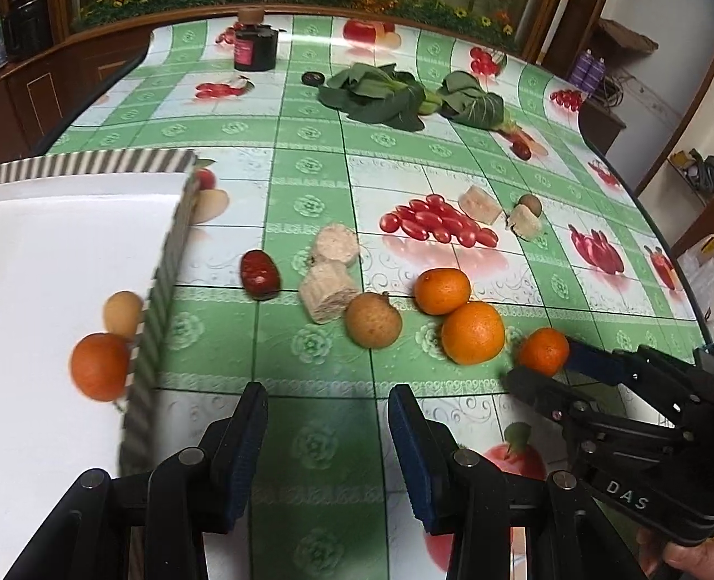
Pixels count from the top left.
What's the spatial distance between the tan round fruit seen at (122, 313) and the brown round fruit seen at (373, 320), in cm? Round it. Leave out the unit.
12
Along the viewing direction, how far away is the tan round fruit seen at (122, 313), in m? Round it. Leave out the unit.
0.13
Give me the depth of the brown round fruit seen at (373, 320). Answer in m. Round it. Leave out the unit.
0.16
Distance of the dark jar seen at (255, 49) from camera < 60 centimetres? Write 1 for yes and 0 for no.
1
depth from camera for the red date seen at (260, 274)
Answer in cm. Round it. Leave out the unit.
17
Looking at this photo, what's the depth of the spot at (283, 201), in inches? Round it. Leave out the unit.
9
